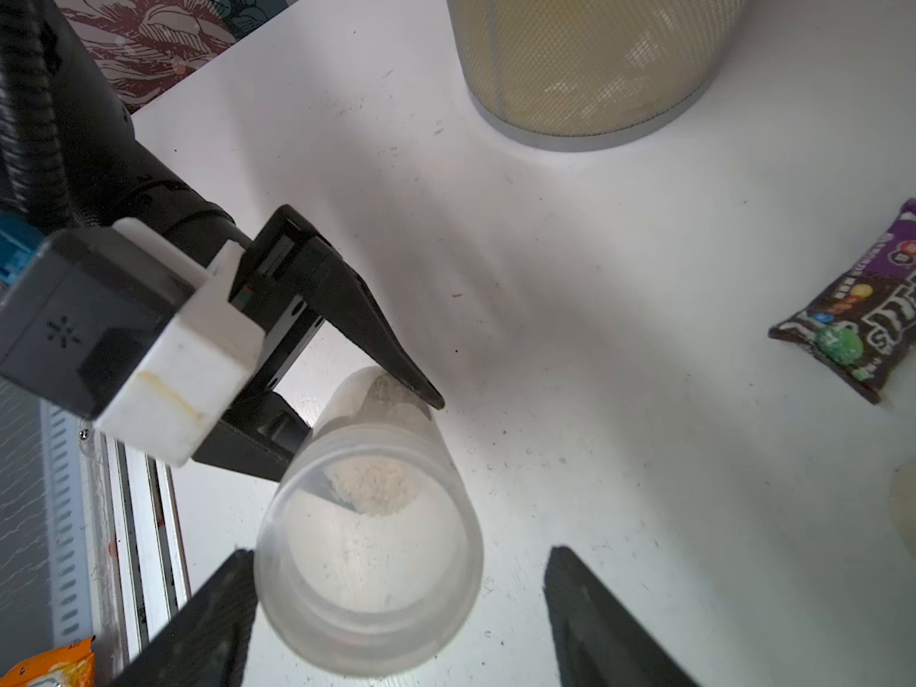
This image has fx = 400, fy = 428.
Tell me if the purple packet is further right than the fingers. Yep.
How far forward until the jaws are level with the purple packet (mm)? 155 mm.
